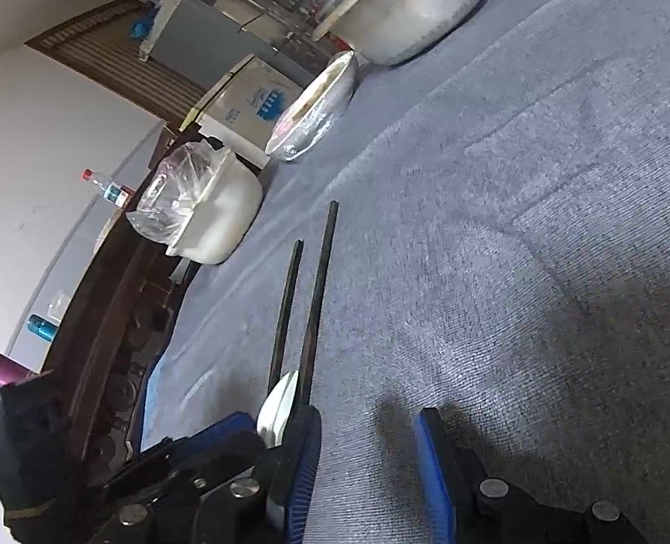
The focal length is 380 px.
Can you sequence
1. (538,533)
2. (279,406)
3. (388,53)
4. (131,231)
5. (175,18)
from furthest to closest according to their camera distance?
1. (175,18)
2. (131,231)
3. (388,53)
4. (279,406)
5. (538,533)

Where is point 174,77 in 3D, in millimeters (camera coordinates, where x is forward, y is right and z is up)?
(2593, -1317, 1615)

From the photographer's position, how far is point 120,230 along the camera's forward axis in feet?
2.15

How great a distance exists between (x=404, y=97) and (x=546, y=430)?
0.30 m

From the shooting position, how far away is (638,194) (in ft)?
0.32

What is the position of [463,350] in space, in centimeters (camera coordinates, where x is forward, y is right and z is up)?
(13.0, 4.7, -2.8)

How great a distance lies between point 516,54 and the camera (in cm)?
20.3

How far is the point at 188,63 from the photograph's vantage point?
2526 millimetres

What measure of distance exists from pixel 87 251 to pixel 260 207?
58.55 inches

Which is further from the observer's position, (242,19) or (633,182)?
(242,19)

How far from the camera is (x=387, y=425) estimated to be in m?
0.14

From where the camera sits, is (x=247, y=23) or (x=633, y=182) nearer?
(x=633, y=182)

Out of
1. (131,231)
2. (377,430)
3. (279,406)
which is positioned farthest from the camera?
(131,231)

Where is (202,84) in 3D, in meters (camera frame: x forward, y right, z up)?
(2.668, -1.082, 1.544)

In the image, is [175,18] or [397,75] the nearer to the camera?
[397,75]

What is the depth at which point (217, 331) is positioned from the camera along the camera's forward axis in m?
0.40

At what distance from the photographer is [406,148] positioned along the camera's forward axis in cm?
25.4

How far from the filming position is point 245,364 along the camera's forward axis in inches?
11.21

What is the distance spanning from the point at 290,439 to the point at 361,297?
11.3cm

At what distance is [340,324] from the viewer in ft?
0.68

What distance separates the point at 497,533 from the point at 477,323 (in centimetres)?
8.3

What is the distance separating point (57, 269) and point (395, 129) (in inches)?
67.68

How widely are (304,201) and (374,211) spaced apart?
0.14 m
